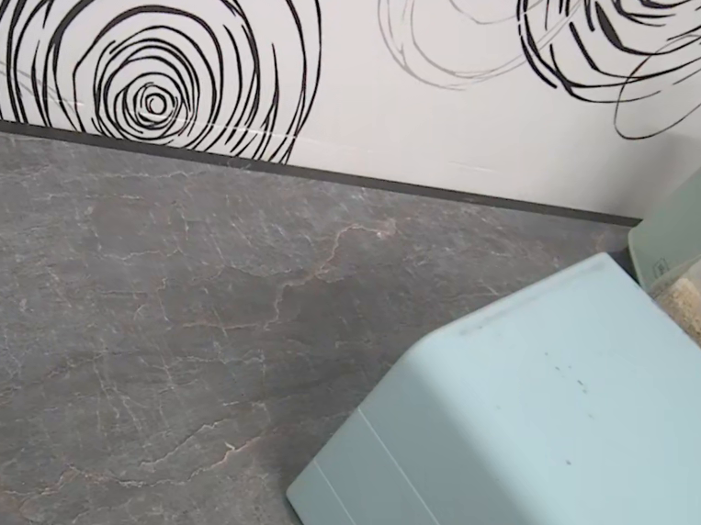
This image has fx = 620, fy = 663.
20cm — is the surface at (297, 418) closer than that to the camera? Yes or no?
no

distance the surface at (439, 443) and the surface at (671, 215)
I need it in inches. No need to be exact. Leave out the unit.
20

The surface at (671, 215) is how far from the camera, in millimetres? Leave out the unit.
704

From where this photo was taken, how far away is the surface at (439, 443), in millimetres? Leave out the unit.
277

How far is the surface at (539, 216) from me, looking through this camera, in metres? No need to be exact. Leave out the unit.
0.74

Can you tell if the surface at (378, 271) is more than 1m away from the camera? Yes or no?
no

